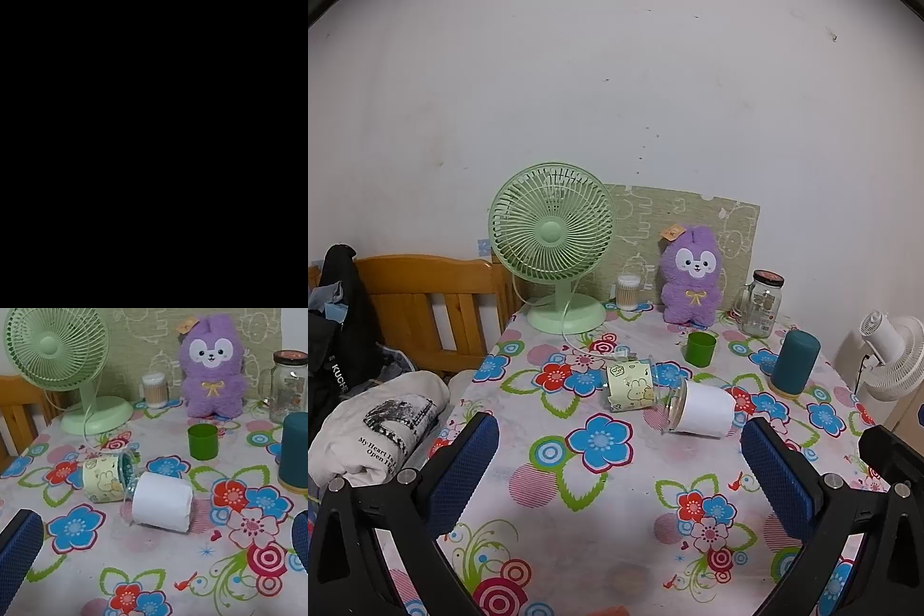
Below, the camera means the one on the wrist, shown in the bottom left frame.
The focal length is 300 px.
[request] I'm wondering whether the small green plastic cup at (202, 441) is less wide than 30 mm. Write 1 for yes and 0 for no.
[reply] 0
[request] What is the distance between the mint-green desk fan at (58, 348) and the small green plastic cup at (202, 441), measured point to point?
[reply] 303 mm
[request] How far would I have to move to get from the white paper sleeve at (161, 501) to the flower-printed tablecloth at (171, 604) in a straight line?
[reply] 120 mm
